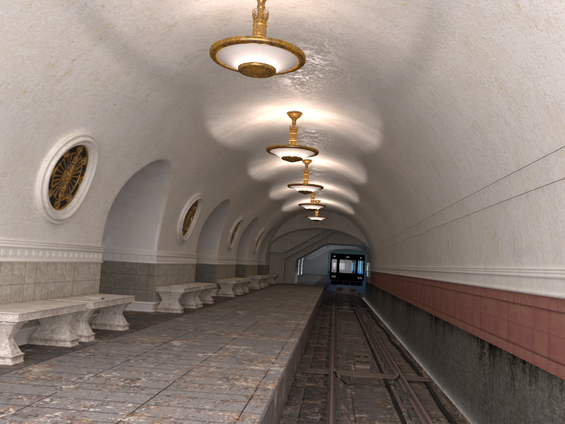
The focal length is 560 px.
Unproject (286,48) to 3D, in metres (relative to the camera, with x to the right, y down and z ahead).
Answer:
(0.04, -1.61, 5.53)

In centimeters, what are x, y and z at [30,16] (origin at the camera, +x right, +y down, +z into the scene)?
(-225, -174, 503)

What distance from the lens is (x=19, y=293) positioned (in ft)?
21.4

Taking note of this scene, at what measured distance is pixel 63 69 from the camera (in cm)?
596

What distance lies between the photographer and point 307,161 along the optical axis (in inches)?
608

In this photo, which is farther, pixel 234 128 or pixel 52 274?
pixel 234 128

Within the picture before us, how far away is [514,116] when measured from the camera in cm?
518

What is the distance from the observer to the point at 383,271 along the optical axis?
2247 centimetres

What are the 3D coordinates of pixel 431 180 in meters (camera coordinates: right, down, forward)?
(2.51, -0.53, 9.42)

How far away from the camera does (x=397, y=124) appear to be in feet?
29.2

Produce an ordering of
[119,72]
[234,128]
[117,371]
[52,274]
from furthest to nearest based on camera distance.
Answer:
[234,128]
[52,274]
[119,72]
[117,371]

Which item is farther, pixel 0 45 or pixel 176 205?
pixel 176 205

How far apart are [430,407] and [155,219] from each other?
20.7 ft

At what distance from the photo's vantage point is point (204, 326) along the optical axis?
9.33 metres

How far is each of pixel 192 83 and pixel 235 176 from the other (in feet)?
21.2

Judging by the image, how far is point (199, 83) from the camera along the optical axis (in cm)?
830

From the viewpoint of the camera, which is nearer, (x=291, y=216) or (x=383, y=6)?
(x=383, y=6)

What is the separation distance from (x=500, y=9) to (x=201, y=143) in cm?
725

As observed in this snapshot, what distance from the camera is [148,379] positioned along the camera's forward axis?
202 inches

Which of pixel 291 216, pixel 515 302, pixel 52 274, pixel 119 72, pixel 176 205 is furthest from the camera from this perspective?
pixel 291 216

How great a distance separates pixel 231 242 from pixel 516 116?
1486 centimetres

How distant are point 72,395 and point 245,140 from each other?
8.37m

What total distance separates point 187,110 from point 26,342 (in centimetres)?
423
